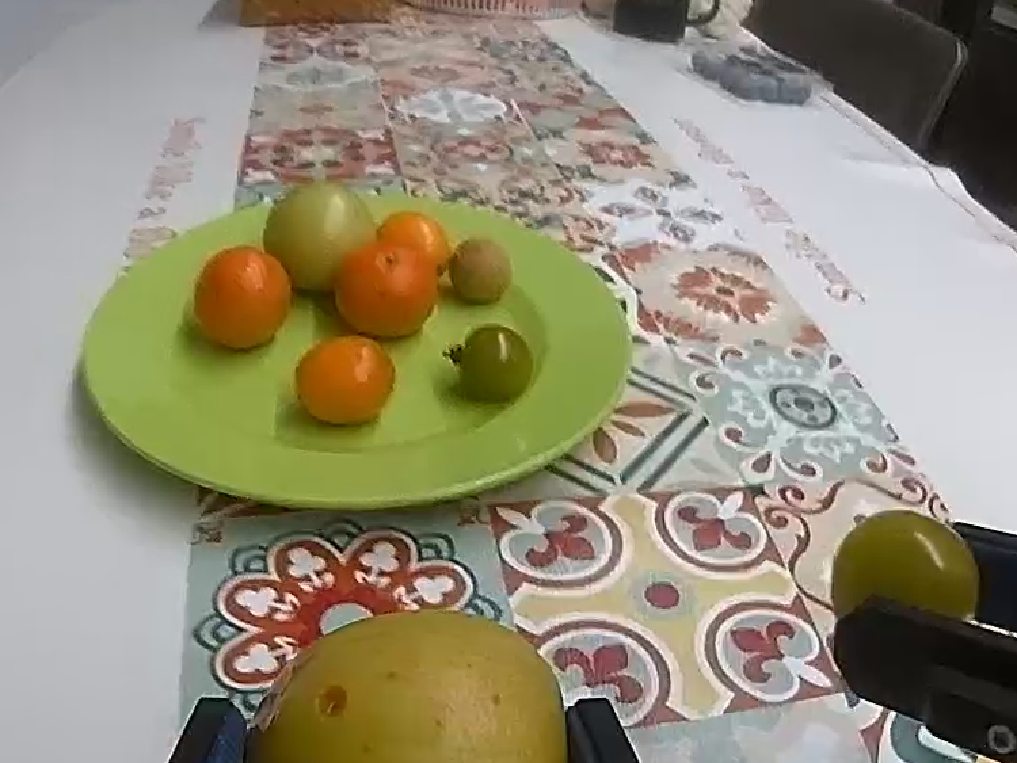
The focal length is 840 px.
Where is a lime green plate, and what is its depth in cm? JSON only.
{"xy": [210, 414], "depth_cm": 30.4}
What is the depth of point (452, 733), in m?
0.10
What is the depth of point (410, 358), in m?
0.34
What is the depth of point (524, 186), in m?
0.47
